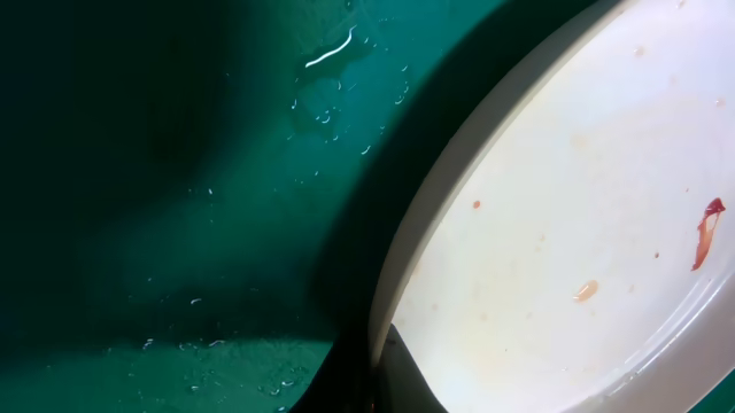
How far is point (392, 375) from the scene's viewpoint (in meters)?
0.066

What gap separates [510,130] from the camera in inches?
3.26

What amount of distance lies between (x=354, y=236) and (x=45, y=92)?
5.9 cm

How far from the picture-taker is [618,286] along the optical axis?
128 mm

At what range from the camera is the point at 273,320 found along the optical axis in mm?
88

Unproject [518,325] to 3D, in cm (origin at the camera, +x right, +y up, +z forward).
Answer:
(4.6, -3.7, 11.6)

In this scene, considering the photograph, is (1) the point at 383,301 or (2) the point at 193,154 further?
(1) the point at 383,301

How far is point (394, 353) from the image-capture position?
0.074m

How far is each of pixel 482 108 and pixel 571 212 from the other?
4.6cm

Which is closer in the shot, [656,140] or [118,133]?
[118,133]

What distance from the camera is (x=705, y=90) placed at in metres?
0.102

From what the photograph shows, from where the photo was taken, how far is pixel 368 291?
92 millimetres

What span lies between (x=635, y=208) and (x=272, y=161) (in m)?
0.109

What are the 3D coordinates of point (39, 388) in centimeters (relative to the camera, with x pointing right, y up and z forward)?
(-6.6, -3.6, 7.4)

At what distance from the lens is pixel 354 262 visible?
3.45 inches

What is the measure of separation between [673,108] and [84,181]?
0.138 meters

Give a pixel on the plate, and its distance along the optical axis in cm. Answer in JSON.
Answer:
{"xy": [552, 228], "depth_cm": 10.3}

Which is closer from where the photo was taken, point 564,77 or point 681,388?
point 564,77

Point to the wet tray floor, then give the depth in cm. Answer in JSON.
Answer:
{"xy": [173, 173], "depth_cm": 6.6}
